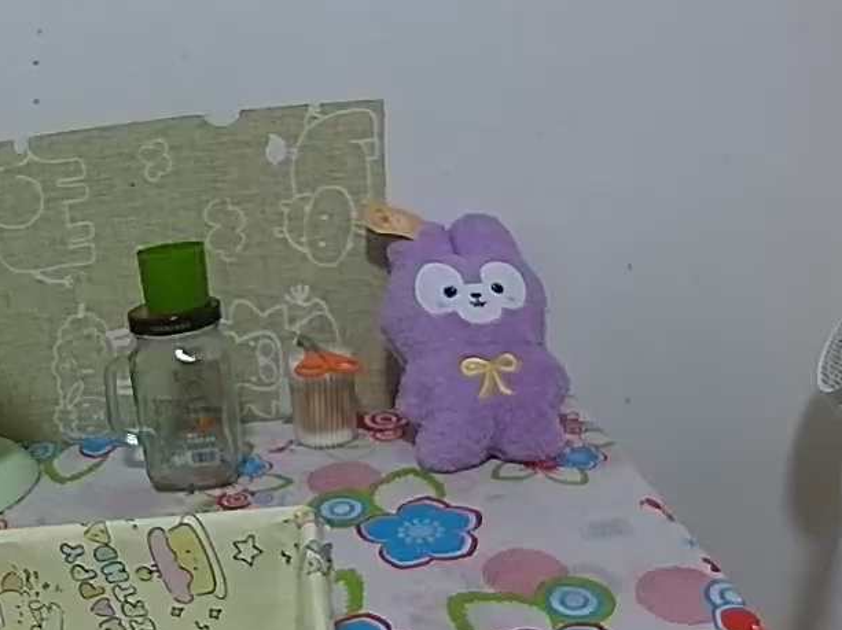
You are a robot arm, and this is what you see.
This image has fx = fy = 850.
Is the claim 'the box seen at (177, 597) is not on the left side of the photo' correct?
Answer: no
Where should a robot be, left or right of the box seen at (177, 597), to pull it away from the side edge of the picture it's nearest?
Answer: right
